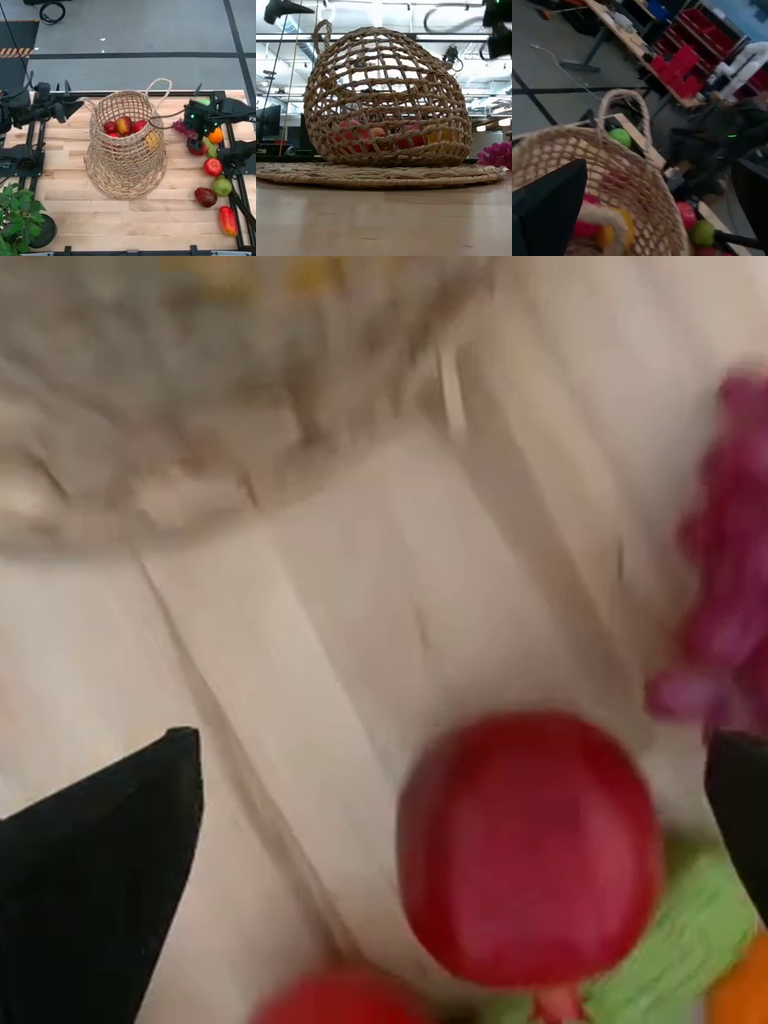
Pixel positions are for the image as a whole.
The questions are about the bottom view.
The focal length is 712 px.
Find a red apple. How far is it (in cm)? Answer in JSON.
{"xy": [528, 845], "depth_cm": 19.0}
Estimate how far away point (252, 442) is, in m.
0.243
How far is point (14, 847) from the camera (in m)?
0.068
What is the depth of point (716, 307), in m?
0.233
